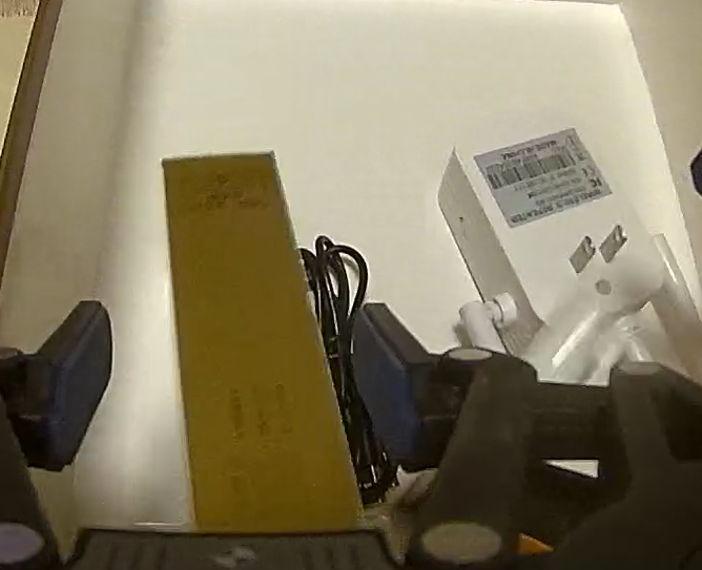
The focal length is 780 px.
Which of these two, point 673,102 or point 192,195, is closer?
point 192,195

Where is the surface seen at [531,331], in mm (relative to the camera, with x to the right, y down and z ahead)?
(61, 17, 261)

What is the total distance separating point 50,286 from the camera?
20.6 centimetres

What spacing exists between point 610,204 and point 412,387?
0.605 ft

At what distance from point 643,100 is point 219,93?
195 mm

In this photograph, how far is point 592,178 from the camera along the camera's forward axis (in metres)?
0.279

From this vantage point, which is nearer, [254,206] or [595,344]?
[254,206]

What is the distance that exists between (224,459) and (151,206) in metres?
0.143

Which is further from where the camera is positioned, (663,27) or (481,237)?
(663,27)

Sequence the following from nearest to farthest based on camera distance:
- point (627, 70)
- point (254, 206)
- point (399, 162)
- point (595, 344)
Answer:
point (254, 206), point (595, 344), point (399, 162), point (627, 70)

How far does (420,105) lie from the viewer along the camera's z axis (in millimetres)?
326

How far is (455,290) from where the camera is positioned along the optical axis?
0.293 meters

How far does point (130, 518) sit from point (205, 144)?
14.9 centimetres

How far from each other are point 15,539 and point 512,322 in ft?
0.727

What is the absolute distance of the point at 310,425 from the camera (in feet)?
0.597

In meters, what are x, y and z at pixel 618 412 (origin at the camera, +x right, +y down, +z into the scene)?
(0.033, 0.017, 0.093)

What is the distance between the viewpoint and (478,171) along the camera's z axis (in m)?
0.276

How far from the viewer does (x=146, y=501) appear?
0.810ft

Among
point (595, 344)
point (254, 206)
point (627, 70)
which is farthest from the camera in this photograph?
point (627, 70)

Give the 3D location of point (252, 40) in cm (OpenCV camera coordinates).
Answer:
(-4.2, -10.7, 32.9)

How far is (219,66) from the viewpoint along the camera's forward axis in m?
0.322

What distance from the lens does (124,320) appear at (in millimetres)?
273

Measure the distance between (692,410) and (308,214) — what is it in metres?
0.218
